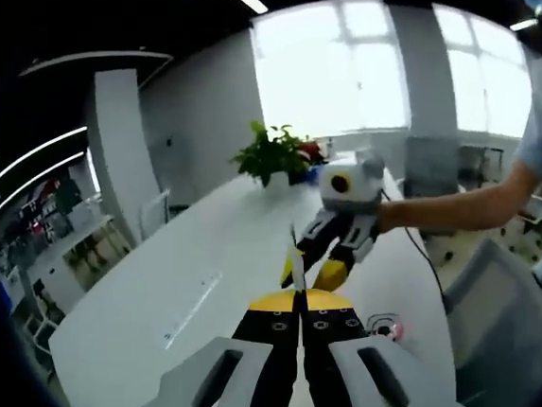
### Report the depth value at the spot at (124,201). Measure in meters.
1.965 meters

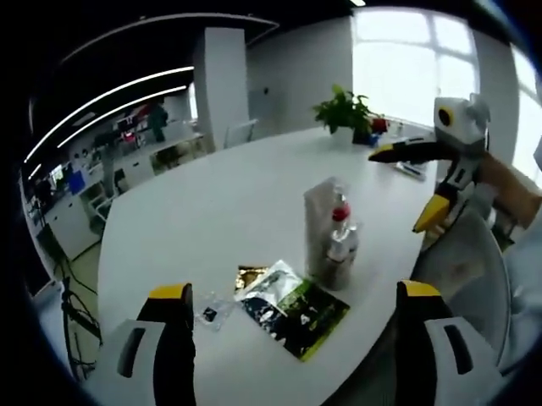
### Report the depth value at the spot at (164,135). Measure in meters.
2.121 meters

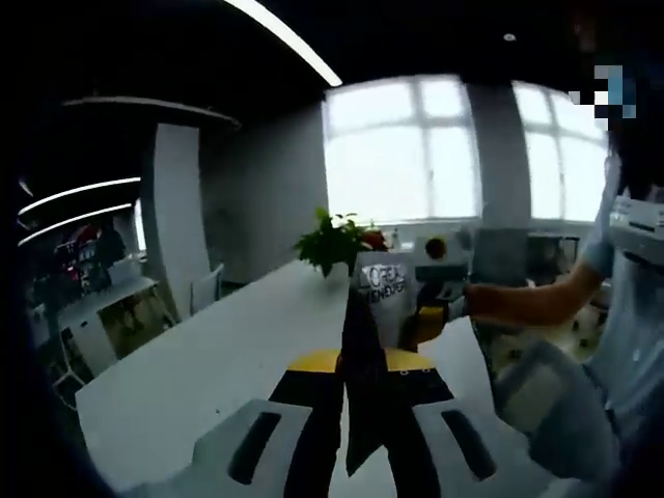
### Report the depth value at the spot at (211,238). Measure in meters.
2.918 meters

